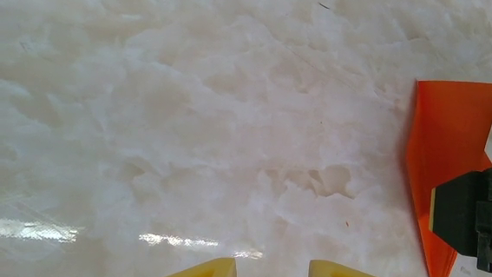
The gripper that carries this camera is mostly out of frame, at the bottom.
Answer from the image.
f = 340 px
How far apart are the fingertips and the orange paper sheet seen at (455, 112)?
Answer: Approx. 264 millimeters
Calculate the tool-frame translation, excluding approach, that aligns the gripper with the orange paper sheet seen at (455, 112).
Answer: Right by 157 millimeters and down by 27 millimeters
